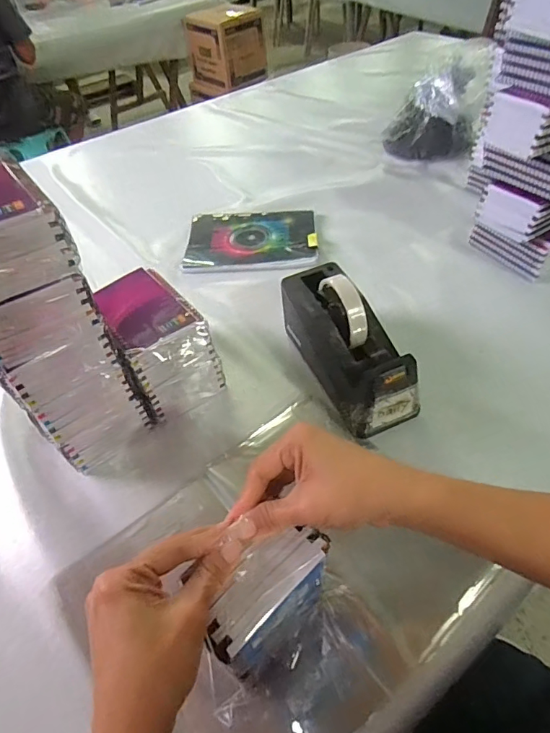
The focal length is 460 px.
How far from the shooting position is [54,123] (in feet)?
6.11

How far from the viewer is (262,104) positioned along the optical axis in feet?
4.03

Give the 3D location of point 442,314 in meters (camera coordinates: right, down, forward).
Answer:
(0.224, -0.069, 0.619)

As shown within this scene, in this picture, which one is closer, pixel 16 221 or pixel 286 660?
pixel 16 221

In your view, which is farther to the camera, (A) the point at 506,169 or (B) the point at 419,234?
(B) the point at 419,234

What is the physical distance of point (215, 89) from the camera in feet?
7.14

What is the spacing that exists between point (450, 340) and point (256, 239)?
0.36 metres

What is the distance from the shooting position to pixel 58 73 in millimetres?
2115

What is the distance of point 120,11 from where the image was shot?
6.602 feet

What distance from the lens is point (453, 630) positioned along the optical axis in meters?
0.37

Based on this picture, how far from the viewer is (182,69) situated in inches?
93.09

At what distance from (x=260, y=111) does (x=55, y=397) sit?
3.554 ft

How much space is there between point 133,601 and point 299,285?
39.6cm

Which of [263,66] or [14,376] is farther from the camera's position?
[263,66]

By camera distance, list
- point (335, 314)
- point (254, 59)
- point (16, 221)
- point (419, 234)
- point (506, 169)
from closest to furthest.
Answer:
1. point (16, 221)
2. point (335, 314)
3. point (506, 169)
4. point (419, 234)
5. point (254, 59)

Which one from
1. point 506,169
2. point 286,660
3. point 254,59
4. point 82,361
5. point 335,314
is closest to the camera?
point 286,660

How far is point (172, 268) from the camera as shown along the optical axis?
74.0 centimetres

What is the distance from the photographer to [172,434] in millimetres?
529

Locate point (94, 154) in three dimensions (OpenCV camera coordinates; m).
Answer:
(-0.426, -0.500, 1.089)

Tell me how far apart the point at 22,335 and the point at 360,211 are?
0.62m

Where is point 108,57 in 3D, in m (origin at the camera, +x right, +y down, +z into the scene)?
(-0.764, -1.421, 2.122)

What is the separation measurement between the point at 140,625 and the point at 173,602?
0.069ft

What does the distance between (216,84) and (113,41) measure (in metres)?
0.48
